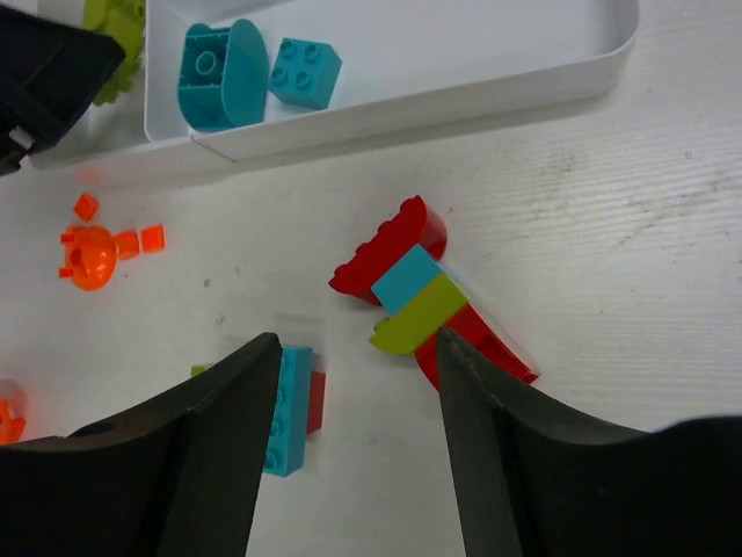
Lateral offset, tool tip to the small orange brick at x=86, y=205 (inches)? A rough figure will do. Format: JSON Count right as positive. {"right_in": -8}
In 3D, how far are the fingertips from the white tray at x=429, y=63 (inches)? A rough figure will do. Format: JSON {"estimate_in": 7}
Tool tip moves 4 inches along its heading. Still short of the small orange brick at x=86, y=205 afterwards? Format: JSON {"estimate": true}
